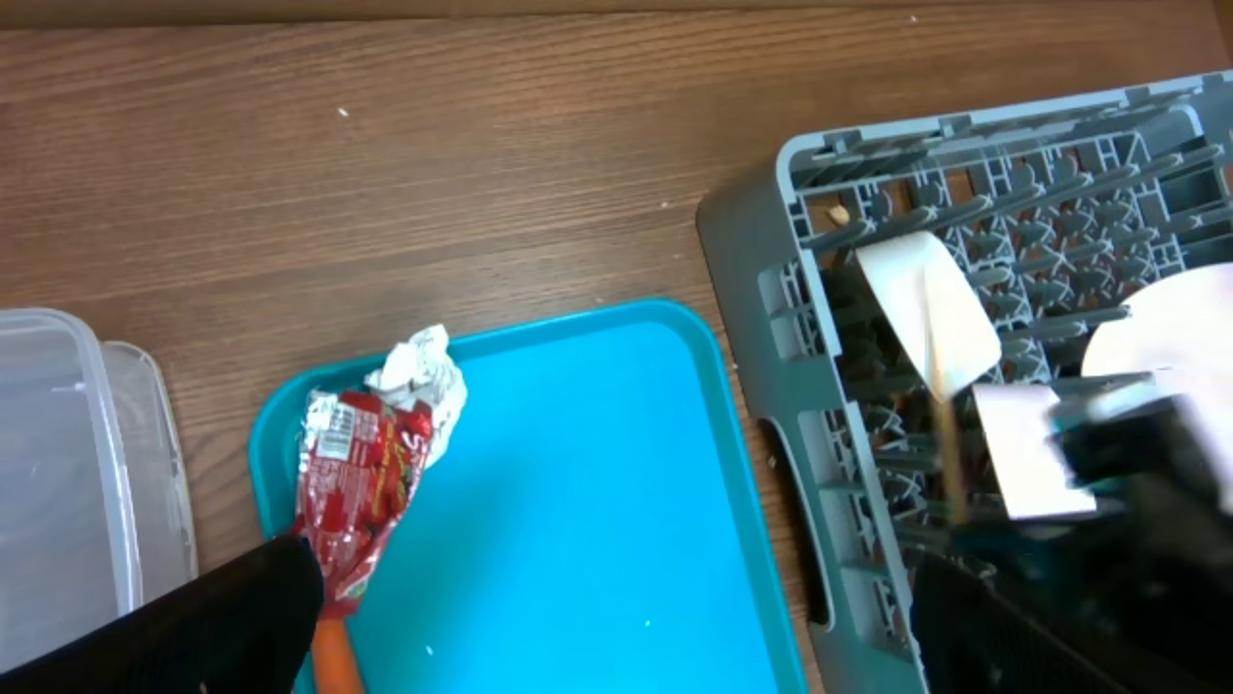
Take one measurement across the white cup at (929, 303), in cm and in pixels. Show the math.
Actual size: about 10.7 cm
Opposite edges: (892, 239), (973, 380)
Size in the image = sqrt((973 - 892)^2 + (380 - 239)^2) = 163 px
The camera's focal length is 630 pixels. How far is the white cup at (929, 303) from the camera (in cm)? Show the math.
Depth = focal length * actual size / size in the image = 630 * 10.7 / 163 = 41.4 cm
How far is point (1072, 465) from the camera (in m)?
0.260
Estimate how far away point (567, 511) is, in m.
0.414
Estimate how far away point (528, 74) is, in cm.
45.5
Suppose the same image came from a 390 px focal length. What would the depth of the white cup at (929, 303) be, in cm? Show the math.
Depth = focal length * actual size / size in the image = 390 * 10.7 / 163 = 25.6 cm
